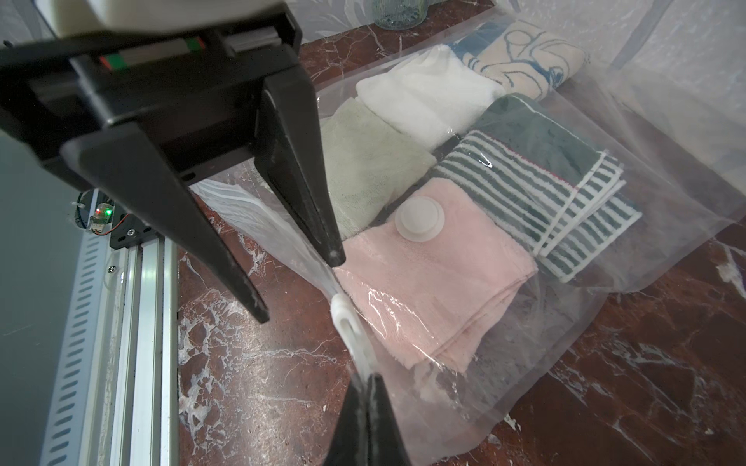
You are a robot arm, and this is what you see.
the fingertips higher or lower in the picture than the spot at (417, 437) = higher
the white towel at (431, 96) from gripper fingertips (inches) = 16.0
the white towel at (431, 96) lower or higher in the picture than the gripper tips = higher
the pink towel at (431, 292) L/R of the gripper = right
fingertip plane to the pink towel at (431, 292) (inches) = 5.8
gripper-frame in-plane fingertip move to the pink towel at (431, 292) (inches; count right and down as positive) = 2.5, 3.0
